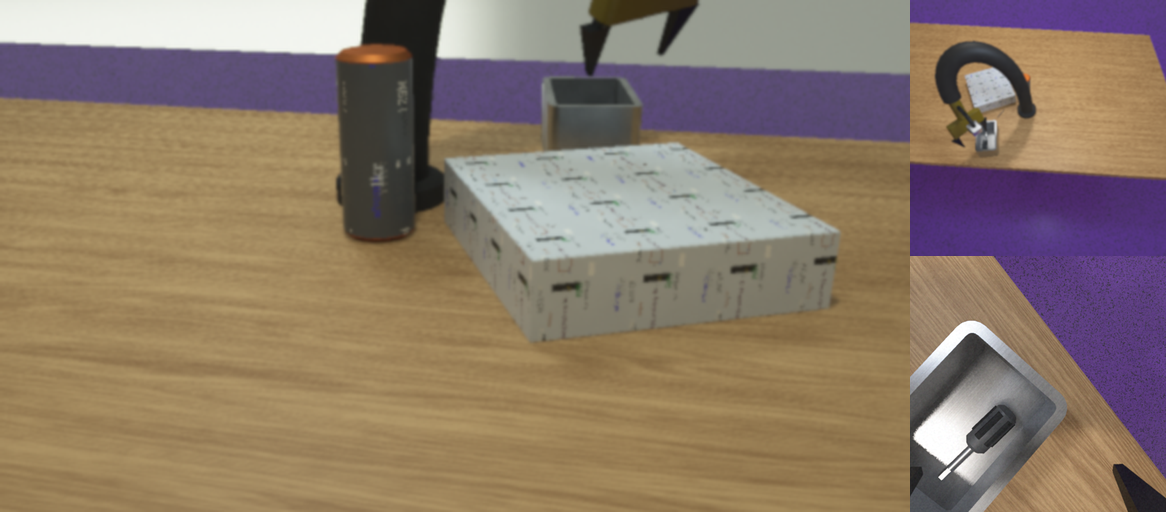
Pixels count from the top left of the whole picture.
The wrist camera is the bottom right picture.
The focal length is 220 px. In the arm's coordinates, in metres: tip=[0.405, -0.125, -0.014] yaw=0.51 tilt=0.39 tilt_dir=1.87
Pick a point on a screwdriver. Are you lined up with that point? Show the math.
Screwdriver: pixel (983, 436)
Going straight down, the gripper lands at: (1019, 455)
Error right in the image ≈ -0.026 m
Error up in the image ≈ 0.004 m
Image right, in the arm's axes = (cos(yaw), sin(yaw)) = (cos(0.51), sin(0.51)) = (0.873, 0.488)
Image up, in the arm's axes = (-sin(yaw), cos(yaw)) = (-0.488, 0.873)
Move = error right · image right + error up · image up = -0.026 · (0.873, 0.488) + 0.004 · (-0.488, 0.873) = (-0.025, -0.009) m
New position = tip + move = (0.405, -0.125) + (-0.025, -0.009) = (0.380, -0.134) m
Length of the move = √((-0.025)² + (-0.009)²) = 0.027 m
Lined up (within 0.02 m)? 0.027 ≥ 0.02, so no
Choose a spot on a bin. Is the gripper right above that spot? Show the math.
Bin: pixel (952, 414)
Going straight down, the gripper lands at: (1019, 455)
Error right in the image ≈ -0.054 m
Error up in the image ≈ 0.018 m
Image right, in the arm's axes = (cos(yaw), sin(yaw)) = (cos(0.51), sin(0.51)) = (0.873, 0.488)
Image up, in the arm's axes = (-sin(yaw), cos(yaw)) = (-0.488, 0.873)
Move = error right · image right + error up · image up = -0.054 · (0.873, 0.488) + 0.018 · (-0.488, 0.873) = (-0.056, -0.011) m
New position = tip + move = (0.405, -0.125) + (-0.056, -0.011) = (0.349, -0.136) m
Length of the move = √((-0.056)² + (-0.011)²) = 0.057 m
Lined up (within 0.02 m)? 0.057 ≥ 0.02, so no
